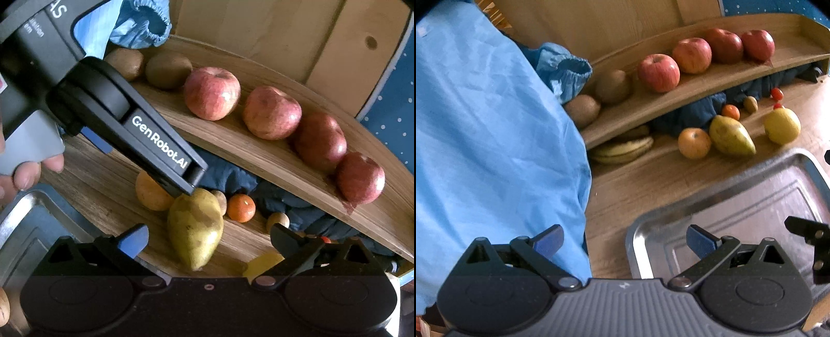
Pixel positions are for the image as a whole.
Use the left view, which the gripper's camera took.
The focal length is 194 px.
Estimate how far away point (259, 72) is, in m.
0.219
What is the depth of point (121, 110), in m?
0.070
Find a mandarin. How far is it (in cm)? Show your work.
Location: (241, 208)
Endpoints: (238, 222), (243, 193)
Span in the image = √((243 - 238)² + (222 - 193)²) = 29 px
Actual span ≈ 3.2 cm
Distance = focal length · actual span / span in the image = 194 · 3.2 / 29 = 21.4 cm
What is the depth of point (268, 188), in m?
0.211
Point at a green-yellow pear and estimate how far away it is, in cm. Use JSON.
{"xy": [196, 226], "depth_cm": 15.3}
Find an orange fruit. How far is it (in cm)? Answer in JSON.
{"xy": [151, 193], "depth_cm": 18.0}
